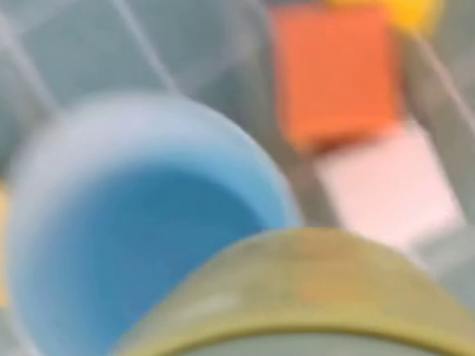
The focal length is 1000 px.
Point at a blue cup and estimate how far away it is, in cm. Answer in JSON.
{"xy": [143, 182], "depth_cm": 31.0}
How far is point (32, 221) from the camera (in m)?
0.261
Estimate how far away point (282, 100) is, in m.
0.310
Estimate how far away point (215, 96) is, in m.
0.345
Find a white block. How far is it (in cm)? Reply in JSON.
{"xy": [384, 182], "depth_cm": 31.4}
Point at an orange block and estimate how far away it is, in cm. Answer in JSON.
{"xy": [333, 53], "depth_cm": 30.7}
